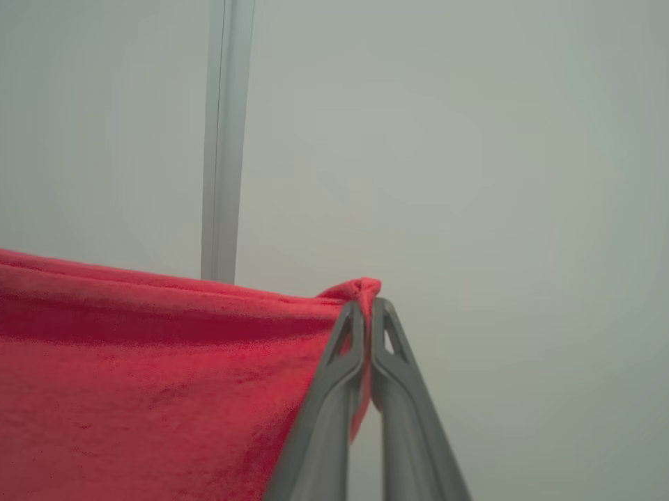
Q1. what is distance of the surface at column 615, row 168 to the camera
[A] 40.7cm
[B] 69.7cm
A1. A

Q2. Say the depth of the surface at column 611, row 342.
[A] 43.9cm
[B] 204.0cm
[C] 439.8cm
[D] 94.7cm
A2. A

Q3. please estimate depth for the surface at column 253, row 202
[A] 35.5cm
[B] 52.3cm
A3. B

Q4. Measure how far the surface at column 118, row 32 and the surface at column 513, row 337 are from each other.
[A] 114.7cm
[B] 71.9cm
[C] 183.1cm
A4. B

Q5. The surface at column 533, row 49 is how far from the camera?
[A] 40.7cm
[B] 64.2cm
A5. A

Q6. what depth is the surface at column 499, row 353 at
[A] 22.6cm
[B] 47.7cm
A6. B

